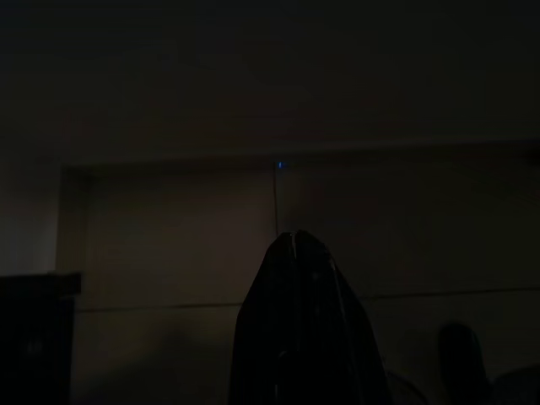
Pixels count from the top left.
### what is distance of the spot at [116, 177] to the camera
74 cm.

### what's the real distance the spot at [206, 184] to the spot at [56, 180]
28 cm.

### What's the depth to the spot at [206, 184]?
73 cm.

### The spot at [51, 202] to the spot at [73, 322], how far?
24 cm.

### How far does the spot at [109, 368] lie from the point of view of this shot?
66 cm.

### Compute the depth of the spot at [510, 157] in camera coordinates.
75 cm.

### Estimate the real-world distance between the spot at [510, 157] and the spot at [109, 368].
96 cm.

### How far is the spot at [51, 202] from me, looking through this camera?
59 cm.

